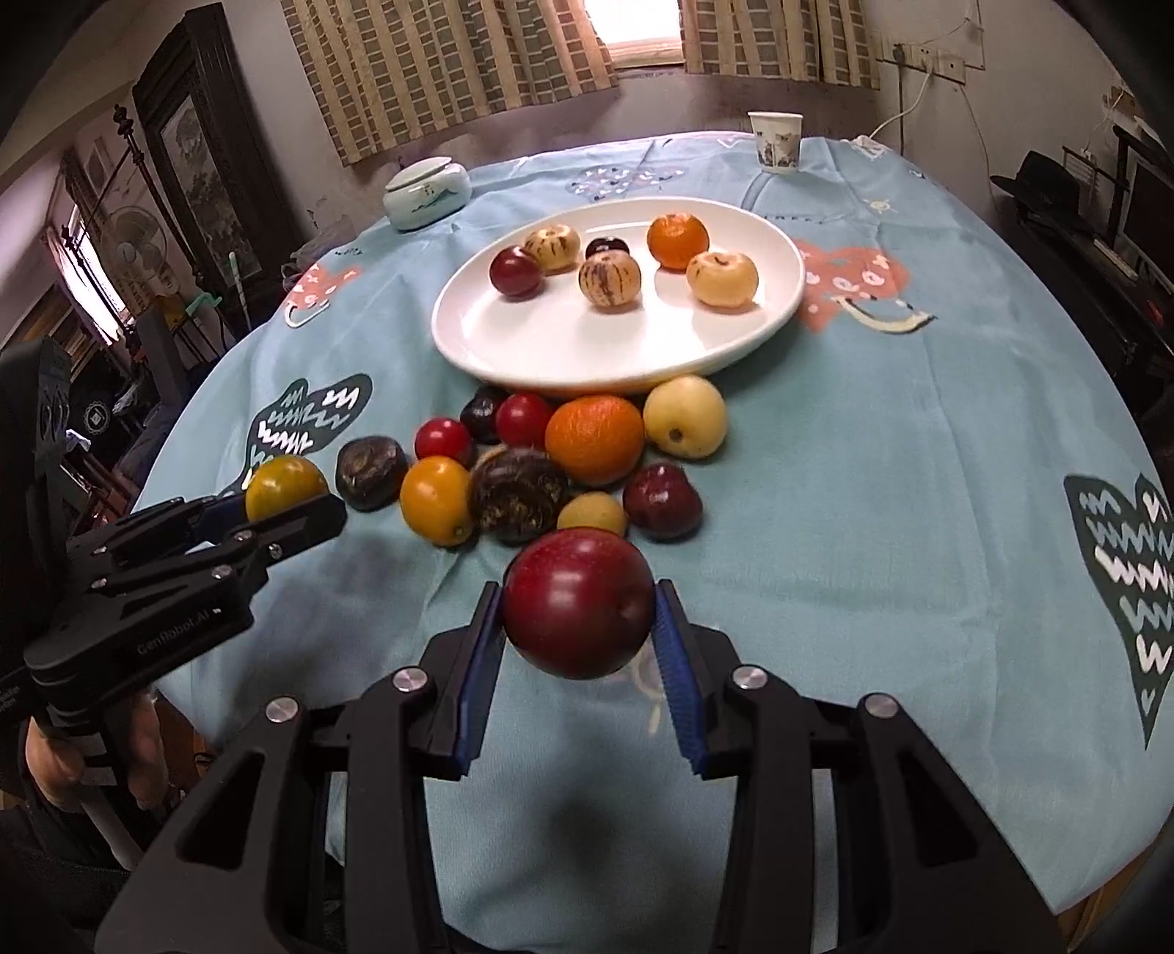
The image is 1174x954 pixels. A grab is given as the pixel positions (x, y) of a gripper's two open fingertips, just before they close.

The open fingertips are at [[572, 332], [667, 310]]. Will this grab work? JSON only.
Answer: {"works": false, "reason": "misses"}

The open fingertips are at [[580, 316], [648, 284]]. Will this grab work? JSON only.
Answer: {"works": true}

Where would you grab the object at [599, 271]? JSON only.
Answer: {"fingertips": [[570, 307], [660, 290]]}

